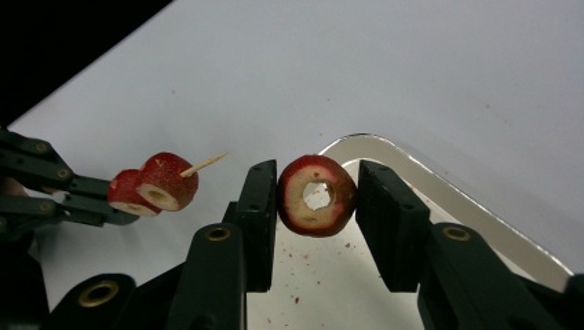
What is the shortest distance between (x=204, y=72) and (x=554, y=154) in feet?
0.94

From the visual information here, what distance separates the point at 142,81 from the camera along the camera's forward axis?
32.9 centimetres

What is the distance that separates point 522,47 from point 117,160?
0.34m

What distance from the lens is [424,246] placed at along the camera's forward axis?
0.07 m

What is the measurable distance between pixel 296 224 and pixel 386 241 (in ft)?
0.08

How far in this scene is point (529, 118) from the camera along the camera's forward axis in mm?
180

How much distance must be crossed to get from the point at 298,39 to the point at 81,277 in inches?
10.66

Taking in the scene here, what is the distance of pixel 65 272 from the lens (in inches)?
9.34

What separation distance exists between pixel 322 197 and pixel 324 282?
0.171ft

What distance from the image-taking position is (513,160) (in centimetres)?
17.2

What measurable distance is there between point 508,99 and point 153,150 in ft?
0.91

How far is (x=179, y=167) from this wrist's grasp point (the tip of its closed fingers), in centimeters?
7.4

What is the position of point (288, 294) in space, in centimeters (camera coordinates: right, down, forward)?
(-0.2, 7.6, 17.4)

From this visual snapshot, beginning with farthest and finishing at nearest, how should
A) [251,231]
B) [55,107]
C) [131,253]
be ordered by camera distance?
1. [55,107]
2. [131,253]
3. [251,231]

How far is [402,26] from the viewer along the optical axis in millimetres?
246

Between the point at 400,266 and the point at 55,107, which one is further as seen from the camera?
the point at 55,107

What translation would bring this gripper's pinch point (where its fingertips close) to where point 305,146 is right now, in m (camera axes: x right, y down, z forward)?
(0.001, -0.020, 0.109)

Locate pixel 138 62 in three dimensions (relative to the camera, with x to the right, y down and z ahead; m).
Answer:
(-0.180, -0.120, 0.351)

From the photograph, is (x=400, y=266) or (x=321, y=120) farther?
(x=321, y=120)

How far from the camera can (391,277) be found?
0.07 metres

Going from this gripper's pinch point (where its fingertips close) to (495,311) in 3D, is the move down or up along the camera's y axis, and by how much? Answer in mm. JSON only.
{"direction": "down", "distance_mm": 16}

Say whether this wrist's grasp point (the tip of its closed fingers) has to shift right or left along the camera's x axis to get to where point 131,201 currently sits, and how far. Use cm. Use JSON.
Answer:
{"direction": "left", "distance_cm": 9.4}

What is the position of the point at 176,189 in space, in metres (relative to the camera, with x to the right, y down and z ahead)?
(-0.056, 0.012, 0.147)

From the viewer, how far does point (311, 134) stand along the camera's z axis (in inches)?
8.87

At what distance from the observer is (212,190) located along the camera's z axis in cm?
23.0

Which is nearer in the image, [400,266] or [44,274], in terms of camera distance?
[400,266]

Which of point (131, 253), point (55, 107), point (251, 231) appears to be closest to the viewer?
point (251, 231)
